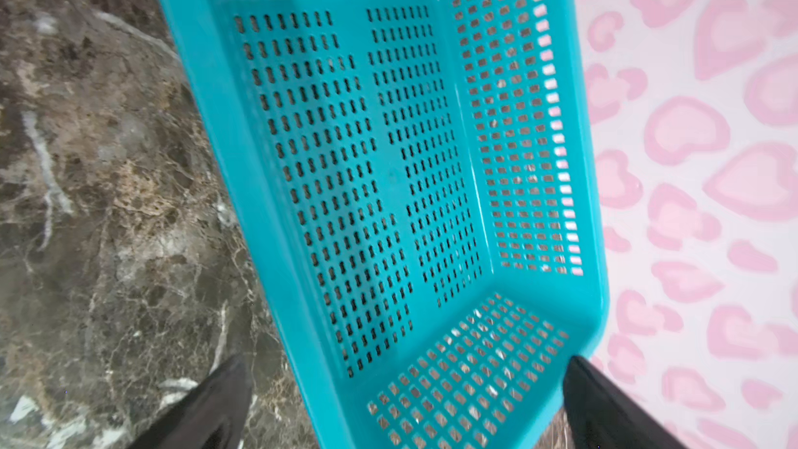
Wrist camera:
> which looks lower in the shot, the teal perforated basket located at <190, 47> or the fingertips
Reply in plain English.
In the shot, the fingertips appear lower than the teal perforated basket located at <190, 47>.
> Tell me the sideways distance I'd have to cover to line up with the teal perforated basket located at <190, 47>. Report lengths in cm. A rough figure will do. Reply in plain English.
7cm to the left.
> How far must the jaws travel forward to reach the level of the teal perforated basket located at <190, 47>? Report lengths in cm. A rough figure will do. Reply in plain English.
5cm more.
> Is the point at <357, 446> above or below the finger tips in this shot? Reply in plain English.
The point at <357, 446> appears below the finger tips in the shot.
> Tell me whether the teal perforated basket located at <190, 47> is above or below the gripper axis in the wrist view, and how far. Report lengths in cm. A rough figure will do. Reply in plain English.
Estimate: 8cm up.
